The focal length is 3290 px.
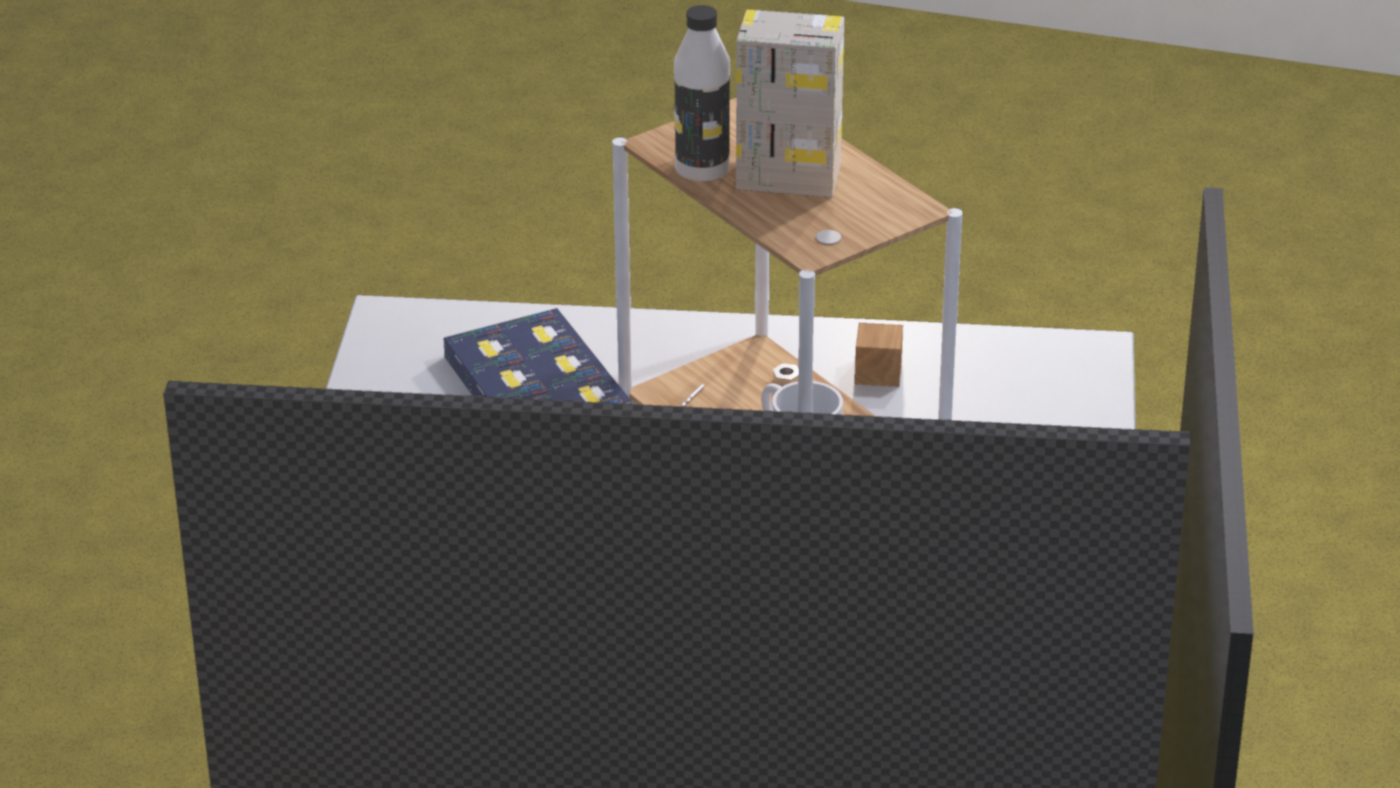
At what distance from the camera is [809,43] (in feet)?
10.313

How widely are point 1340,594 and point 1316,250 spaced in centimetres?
88.8

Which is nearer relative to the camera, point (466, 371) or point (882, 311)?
point (466, 371)

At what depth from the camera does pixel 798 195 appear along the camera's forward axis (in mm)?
3236

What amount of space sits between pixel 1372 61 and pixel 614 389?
265.4cm

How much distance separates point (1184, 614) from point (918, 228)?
0.565 meters

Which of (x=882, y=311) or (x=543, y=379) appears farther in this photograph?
(x=882, y=311)

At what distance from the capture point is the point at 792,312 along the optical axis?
5.127m

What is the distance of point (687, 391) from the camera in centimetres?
349.5

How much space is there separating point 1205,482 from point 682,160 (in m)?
0.609

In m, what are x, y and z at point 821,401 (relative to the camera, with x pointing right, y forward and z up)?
(0.125, 3.380, -0.008)

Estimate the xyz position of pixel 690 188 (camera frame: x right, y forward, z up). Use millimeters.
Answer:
(-9, 3248, 203)

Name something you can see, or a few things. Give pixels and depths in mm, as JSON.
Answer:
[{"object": "coin", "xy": [828, 237], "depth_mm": 3169}, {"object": "book", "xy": [531, 361], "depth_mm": 3508}]

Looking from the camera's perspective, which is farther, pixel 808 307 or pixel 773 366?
pixel 773 366

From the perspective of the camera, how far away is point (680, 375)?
11.547 feet

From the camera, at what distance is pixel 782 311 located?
5129 millimetres

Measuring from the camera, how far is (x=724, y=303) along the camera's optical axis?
202.70 inches

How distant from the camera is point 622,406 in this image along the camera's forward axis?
2.823 m
